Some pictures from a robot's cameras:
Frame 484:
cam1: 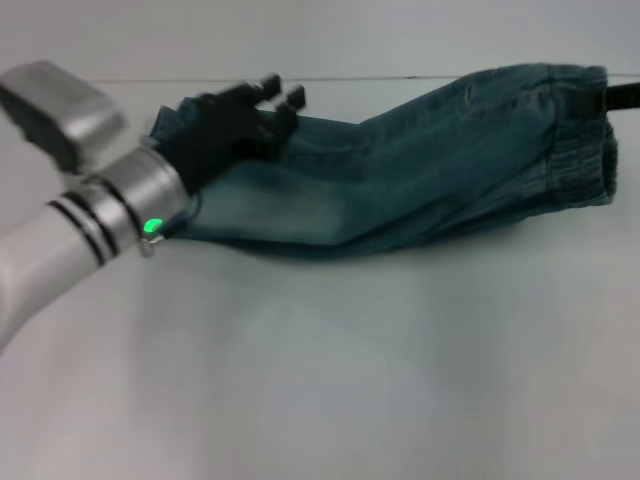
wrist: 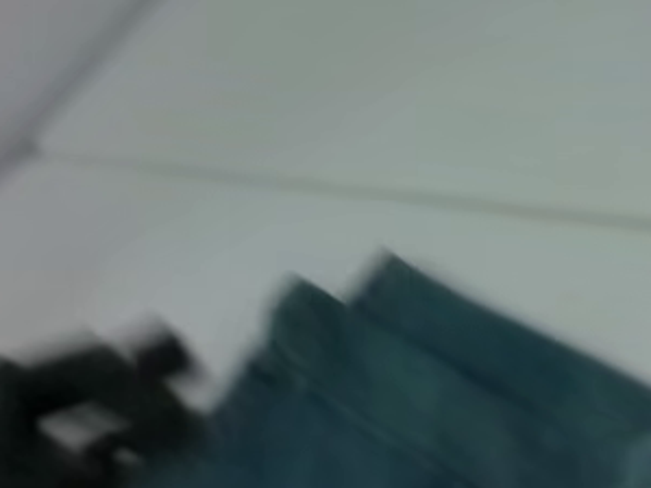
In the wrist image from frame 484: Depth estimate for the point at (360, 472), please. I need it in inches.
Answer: The depth is 21.5 inches.
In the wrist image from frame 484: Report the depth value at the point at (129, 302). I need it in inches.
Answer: I'd say 29.9 inches.
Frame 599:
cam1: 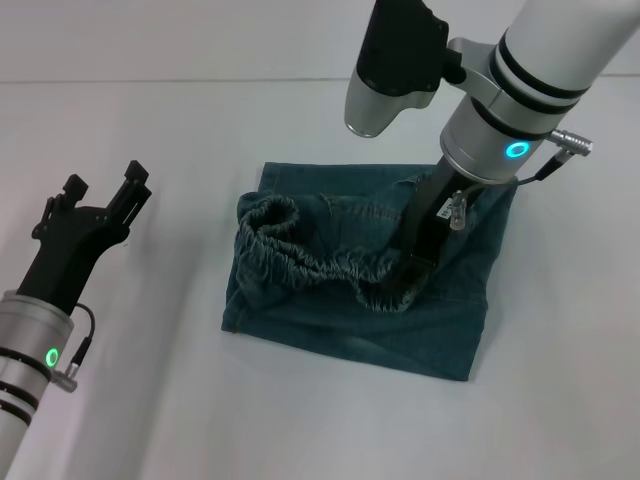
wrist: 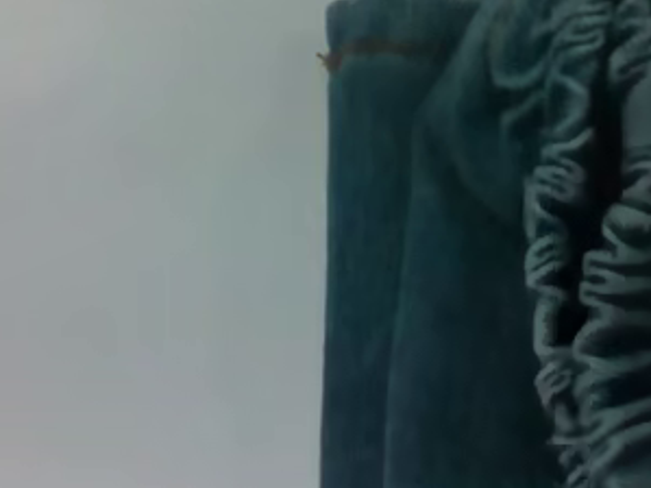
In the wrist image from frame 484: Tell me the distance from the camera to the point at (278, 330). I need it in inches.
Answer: It's roughly 25.2 inches from the lens.
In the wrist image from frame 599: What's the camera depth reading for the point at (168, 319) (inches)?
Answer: Its depth is about 11.0 inches.
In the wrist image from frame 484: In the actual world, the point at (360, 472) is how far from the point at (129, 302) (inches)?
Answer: The distance is about 10.0 inches.
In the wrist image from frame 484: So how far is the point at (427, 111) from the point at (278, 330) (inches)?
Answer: It comes to 6.0 inches.
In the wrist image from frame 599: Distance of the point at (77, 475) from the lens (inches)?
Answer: Its depth is about 10.7 inches.
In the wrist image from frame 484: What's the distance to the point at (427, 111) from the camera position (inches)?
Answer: Estimated at 27.9 inches.
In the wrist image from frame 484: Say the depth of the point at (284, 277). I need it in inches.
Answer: About 26.9 inches from the camera.
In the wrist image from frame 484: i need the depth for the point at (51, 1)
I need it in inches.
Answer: Roughly 39.2 inches.
